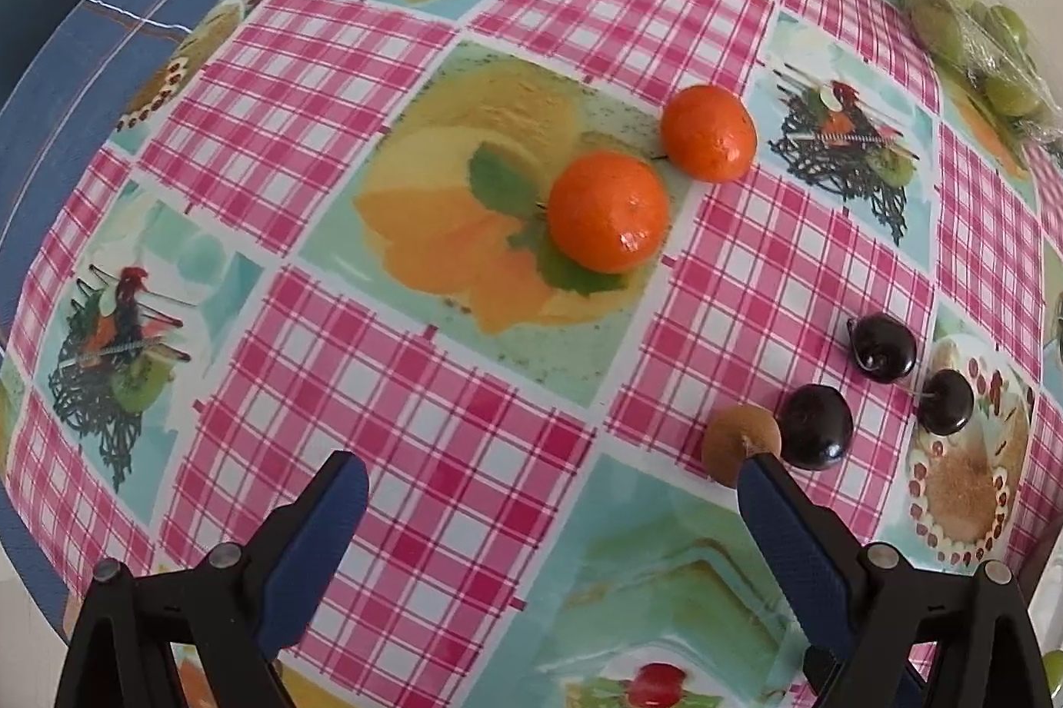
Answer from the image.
**Question:** Based on this photo, what's the distance between the small orange at (x=610, y=201) and the green fruit at (x=148, y=382)?
**Answer:** 7.1 inches.

**Question:** So how far away from us is the small orange at (x=610, y=201) in this picture?
**Answer:** 5.1 inches.

**Question:** Ignore everything else; how wide is the small orange at (x=610, y=201)?
**Answer:** 1.5 inches.

